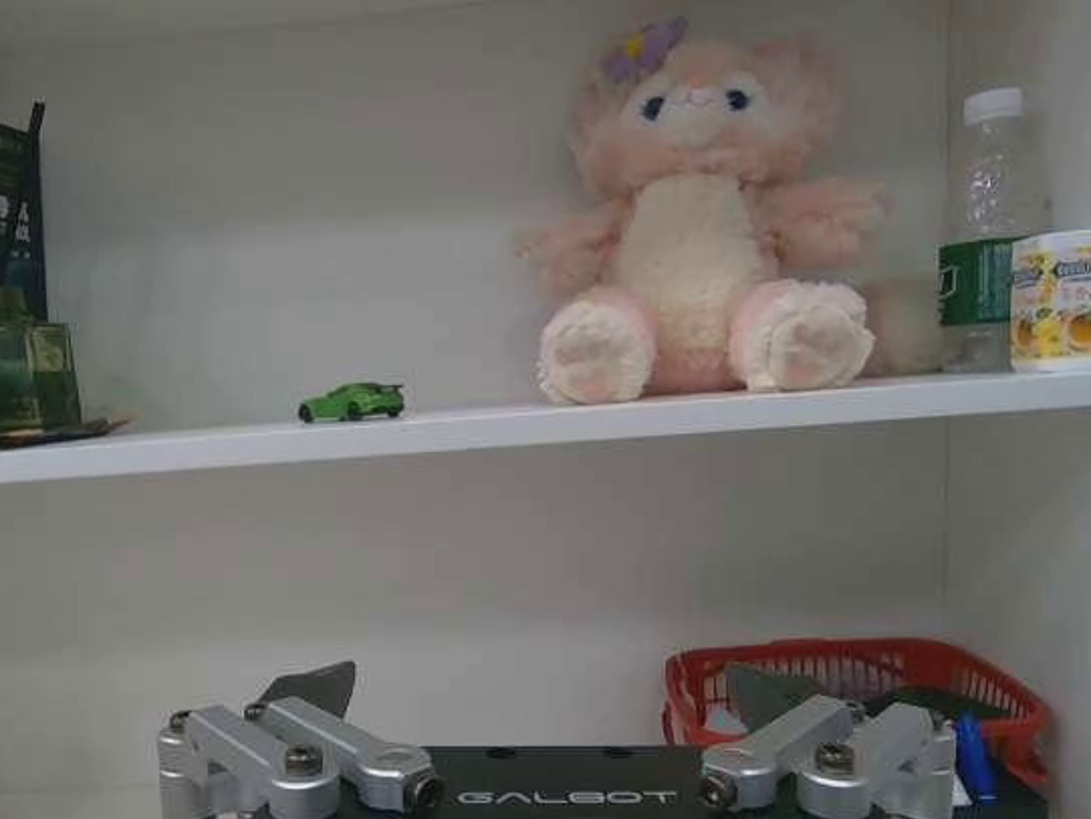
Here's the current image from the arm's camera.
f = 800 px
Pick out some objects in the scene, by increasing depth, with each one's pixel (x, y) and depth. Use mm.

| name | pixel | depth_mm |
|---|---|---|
| blue pen | [977, 773] | 493 |
| clear plastic bottle | [999, 194] | 508 |
| green toy car | [351, 402] | 514 |
| pink plush toy | [694, 154] | 539 |
| red plastic basket | [696, 682] | 696 |

